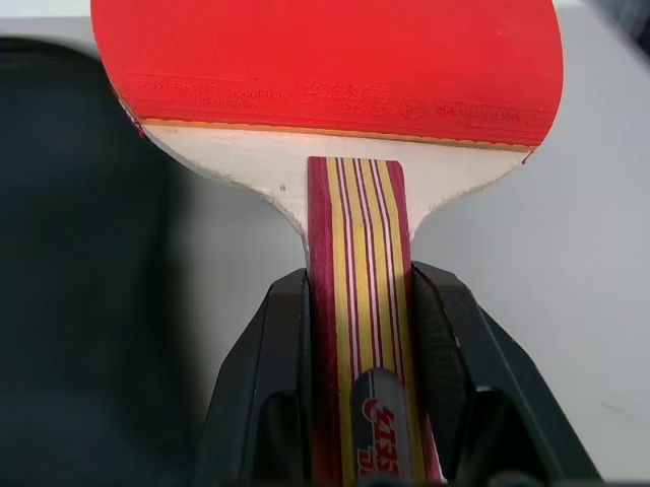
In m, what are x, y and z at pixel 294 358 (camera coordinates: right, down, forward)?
(-0.004, 0.018, 0.064)

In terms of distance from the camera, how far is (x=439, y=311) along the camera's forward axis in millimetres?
73

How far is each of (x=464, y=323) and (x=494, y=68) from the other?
0.094 metres

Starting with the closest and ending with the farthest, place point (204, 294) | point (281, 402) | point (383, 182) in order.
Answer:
point (281, 402) < point (383, 182) < point (204, 294)

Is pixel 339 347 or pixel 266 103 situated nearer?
pixel 339 347

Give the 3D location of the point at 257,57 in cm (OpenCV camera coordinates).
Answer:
(-1.8, -5.2, 11.2)

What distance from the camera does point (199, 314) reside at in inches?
7.59

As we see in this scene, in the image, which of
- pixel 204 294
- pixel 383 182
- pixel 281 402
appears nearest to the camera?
pixel 281 402

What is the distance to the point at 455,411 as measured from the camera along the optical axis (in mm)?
65

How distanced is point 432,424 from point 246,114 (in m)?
0.088

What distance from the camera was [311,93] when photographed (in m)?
0.113

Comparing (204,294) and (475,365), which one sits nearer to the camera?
(475,365)

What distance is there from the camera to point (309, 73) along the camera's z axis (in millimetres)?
114

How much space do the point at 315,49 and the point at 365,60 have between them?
0.015m

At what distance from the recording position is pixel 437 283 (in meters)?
0.079

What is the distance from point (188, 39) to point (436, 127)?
75 millimetres

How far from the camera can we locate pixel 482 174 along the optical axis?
0.118m

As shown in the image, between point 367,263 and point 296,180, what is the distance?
0.106 feet

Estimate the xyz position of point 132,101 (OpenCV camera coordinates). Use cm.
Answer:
(-4.9, -3.7, 10.5)

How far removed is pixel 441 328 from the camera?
0.071 meters

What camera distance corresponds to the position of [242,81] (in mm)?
110

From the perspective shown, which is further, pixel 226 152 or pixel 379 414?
pixel 226 152

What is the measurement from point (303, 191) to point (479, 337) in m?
0.058
